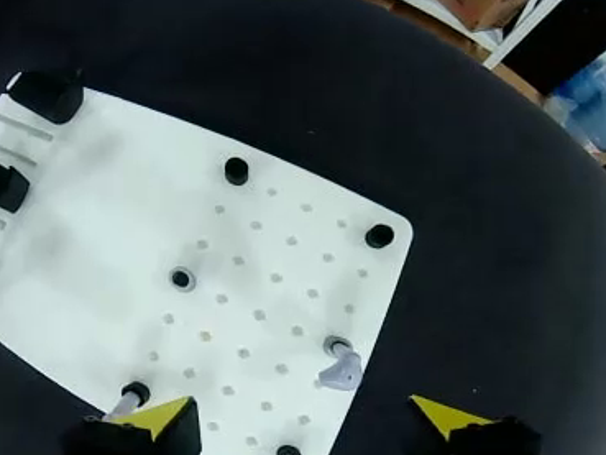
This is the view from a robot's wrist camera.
### What's the camera's distance to the board at (237, 225) in centimeters?
17.1 cm.

### the lavender earbud at (337, 373) further from lens than the surface at (110, 170)
No.

### From the camera, how far is the surface at (283, 158) in centimeters?
19.1 cm.

### Checking: how far is the surface at (319, 335) from my camera right now in centimeters?
16.3 cm.

### Is the surface at (316, 442) more remote from the camera than the surface at (362, 127)?
No.

### What's the camera depth reading for the surface at (513, 409) in centimeters?
17.3 cm.

### Quick one: depth of the surface at (245, 71) in centimeters?
20.4 cm.

### Estimate how far the board at (237, 225) lies from the lavender earbud at (337, 373) in the physical scene. In centimeters, please.
8.6 cm.

